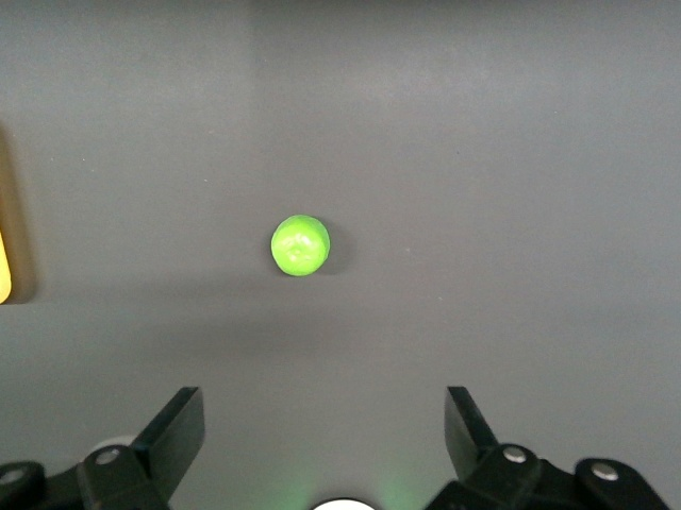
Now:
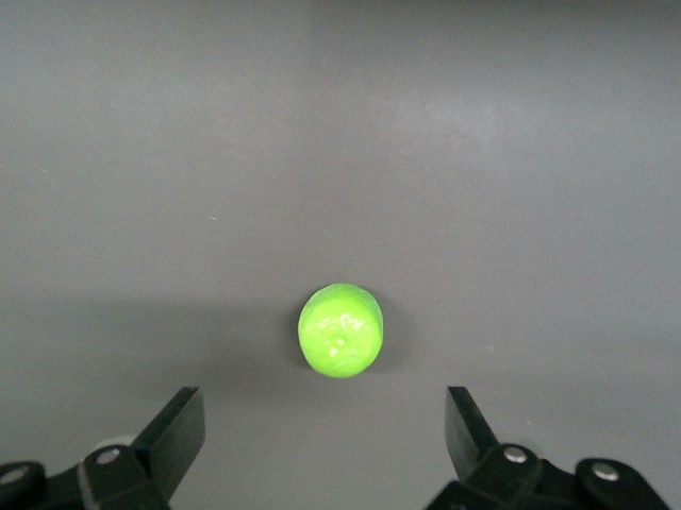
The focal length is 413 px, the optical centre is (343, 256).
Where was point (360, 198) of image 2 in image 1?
[303, 154]
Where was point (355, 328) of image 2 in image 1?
[306, 242]
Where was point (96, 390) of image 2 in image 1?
[143, 306]
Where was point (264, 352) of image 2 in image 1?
[253, 268]
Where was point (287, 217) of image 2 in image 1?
[256, 173]
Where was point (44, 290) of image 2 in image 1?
[97, 242]
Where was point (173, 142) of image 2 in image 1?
[170, 130]
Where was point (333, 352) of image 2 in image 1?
[293, 258]
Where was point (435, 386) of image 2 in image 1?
[372, 279]
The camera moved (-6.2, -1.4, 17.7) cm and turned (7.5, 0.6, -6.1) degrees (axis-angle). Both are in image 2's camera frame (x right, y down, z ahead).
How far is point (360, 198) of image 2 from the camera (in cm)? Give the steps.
Same point in image 1: (303, 154)
Lens distortion: small
With the camera's turn undone = (303, 154) rotated by (-7.5, -0.6, 6.1) degrees = (308, 206)
Disparity in x = 308 - 360 = -52 px
Pixels from centre = 308 - 343 = -35 px
Depth = (focal length * move right - pixels from centre * move ahead) / disparity = (413 * (-6.2) - (-35) * 17.7) / (-52) = (-2560.6 - (-619.5)) / (-52) = -1941.1 / (-52) = 37.3 cm
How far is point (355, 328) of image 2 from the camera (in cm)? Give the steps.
Same point in image 1: (306, 242)
Lens distortion: small
With the camera's turn undone = (306, 242) rotated by (-7.5, -0.6, 6.1) degrees = (300, 292)
Disparity in x = 300 - 355 = -55 px
Pixels from centre = 300 - 343 = -43 px
Depth = (focal length * move right - pixels from centre * move ahead) / disparity = (413 * (-6.2) - (-43) * 17.7) / (-55) = (-2560.6 - (-761.1)) / (-55) = -1799.5 / (-55) = 32.7 cm
